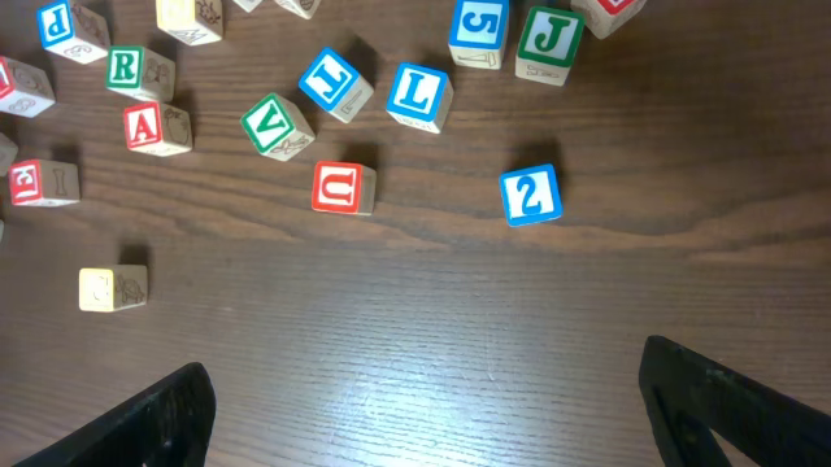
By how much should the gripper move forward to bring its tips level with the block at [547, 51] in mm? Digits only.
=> 176
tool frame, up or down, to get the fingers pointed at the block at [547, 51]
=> up
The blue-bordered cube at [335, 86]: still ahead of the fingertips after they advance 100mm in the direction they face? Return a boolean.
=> True
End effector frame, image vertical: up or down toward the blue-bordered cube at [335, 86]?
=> up
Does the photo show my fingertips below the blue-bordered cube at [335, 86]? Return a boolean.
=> True
